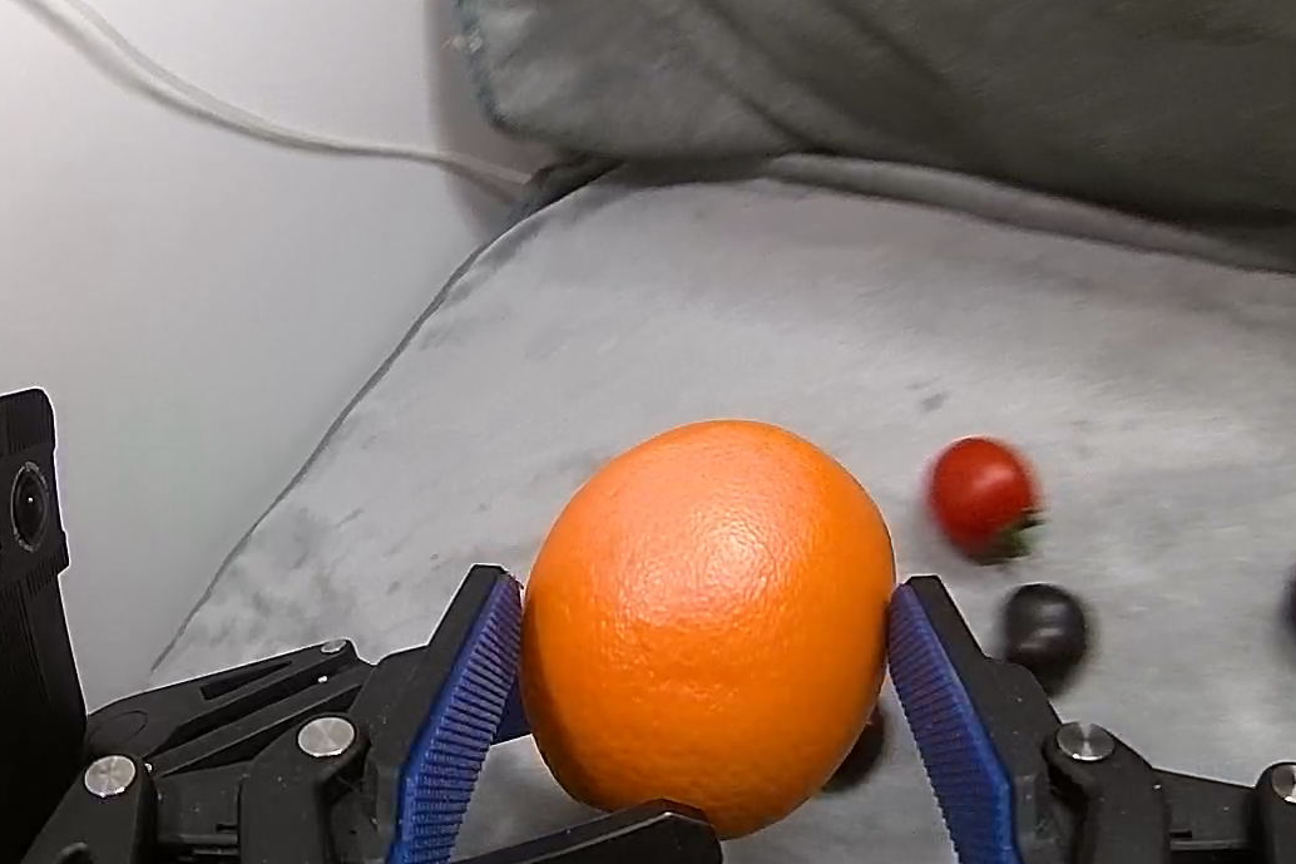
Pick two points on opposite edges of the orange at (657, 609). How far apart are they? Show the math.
Real size ≈ 5.8 cm
Edges: (530, 579), (884, 664)
Size in pixels = √((884 - 530)² + (664 - 579)²) = 364 px
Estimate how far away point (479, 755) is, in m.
0.09
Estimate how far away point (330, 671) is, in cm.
16.3
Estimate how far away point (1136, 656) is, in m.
0.17
